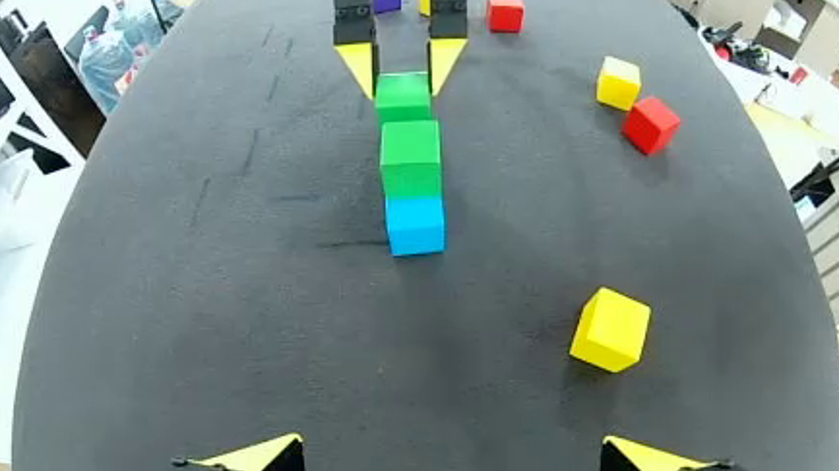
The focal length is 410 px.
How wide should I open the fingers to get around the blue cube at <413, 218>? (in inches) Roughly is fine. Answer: around 1 inch
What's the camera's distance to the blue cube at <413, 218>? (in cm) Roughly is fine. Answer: around 21 centimeters
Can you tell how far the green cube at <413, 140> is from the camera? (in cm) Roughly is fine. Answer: around 20 centimeters
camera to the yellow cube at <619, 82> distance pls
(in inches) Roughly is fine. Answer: around 11 inches
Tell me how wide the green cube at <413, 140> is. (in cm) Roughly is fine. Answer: around 3 centimeters
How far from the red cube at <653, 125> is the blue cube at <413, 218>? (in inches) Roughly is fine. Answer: around 7 inches
